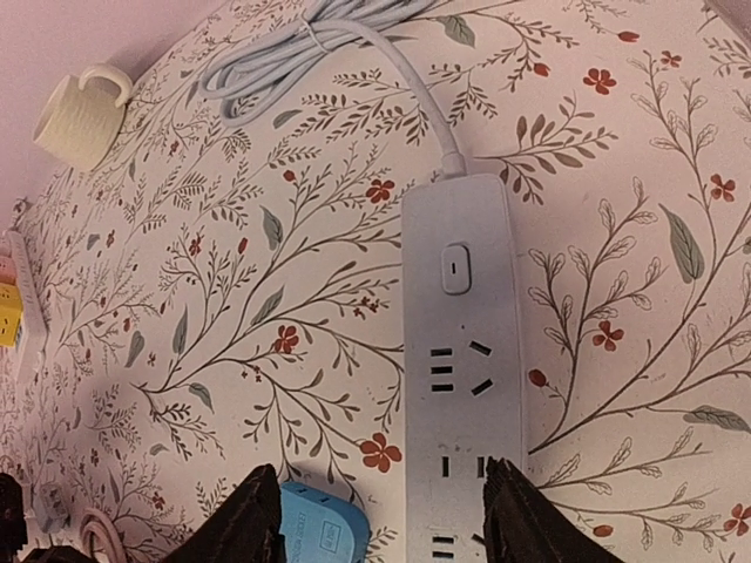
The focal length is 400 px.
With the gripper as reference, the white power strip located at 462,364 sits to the right.
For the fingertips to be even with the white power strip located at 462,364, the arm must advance 1.9 inches.
